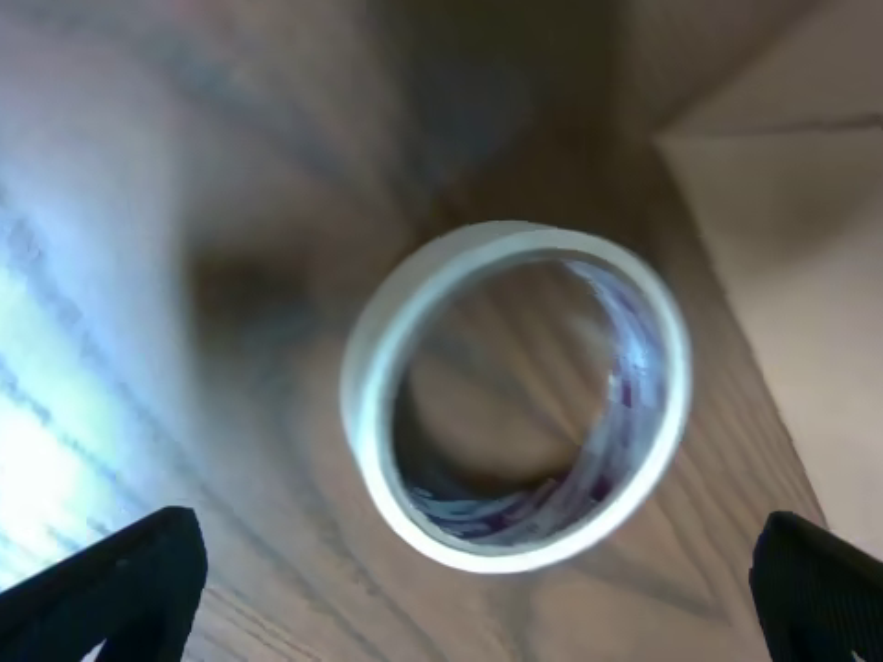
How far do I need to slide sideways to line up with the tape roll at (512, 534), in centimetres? 1.1 centimetres right
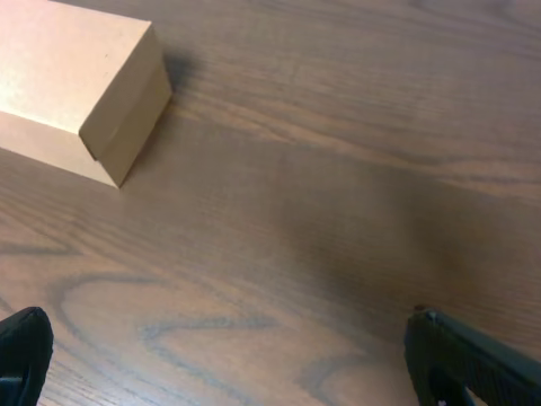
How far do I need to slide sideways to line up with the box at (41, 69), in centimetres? 15.9 centimetres left
